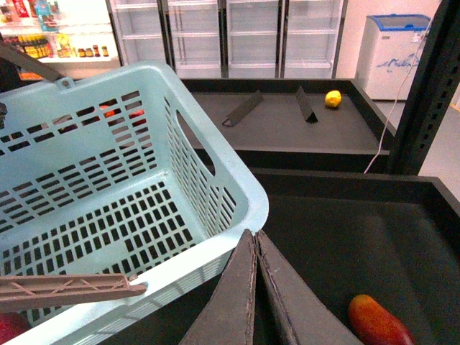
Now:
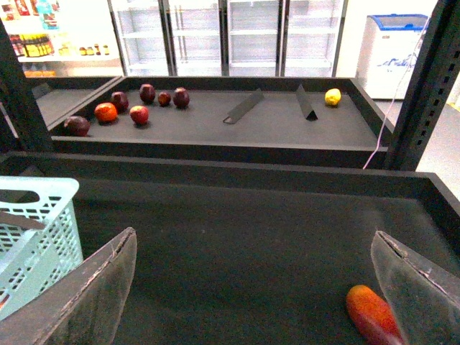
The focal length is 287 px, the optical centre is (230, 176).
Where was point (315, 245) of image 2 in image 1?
[317, 252]
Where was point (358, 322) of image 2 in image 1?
[361, 333]
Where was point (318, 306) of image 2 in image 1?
hidden
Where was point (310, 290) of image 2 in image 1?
hidden
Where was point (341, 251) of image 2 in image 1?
[343, 259]
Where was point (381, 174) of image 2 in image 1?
[384, 179]
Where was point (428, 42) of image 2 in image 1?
[430, 45]
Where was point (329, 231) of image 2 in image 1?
[331, 238]
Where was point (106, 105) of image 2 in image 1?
hidden
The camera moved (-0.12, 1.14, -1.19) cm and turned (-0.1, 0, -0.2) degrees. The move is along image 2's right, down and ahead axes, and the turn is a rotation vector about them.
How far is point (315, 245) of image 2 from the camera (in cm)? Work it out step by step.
Match in image 1: (317, 252)
Lens distortion: small
With the camera's turn undone = (317, 252) rotated by (0.1, 0, 0.2) degrees = (317, 252)
Shift in y = 252 − 245 = 7 px, too small to triangulate
Depth ≈ 60.4 cm
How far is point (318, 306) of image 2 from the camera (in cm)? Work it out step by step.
Match in image 1: hidden, so can't triangulate
Depth ≈ 48.6 cm
